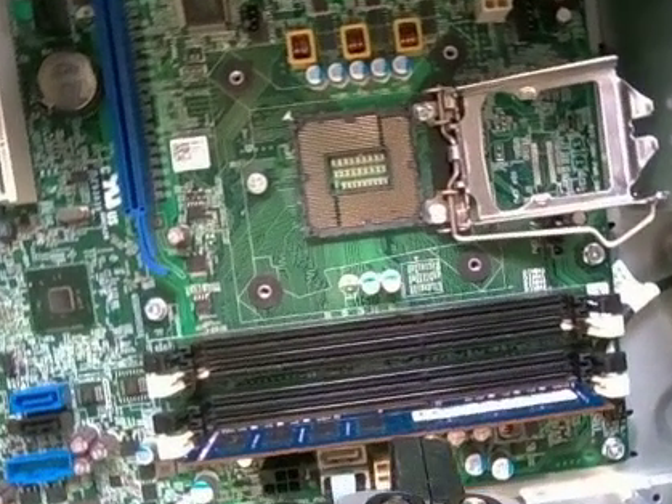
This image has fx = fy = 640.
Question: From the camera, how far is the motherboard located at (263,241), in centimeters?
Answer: 22.7 centimeters

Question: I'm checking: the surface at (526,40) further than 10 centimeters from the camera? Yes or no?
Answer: yes

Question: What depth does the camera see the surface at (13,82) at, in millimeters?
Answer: 222 millimeters

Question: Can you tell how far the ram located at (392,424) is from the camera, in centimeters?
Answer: 20.4 centimeters

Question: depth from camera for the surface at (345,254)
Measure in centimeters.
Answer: 22.6 centimeters

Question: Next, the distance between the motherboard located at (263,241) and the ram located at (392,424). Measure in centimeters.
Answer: 7.7 centimeters

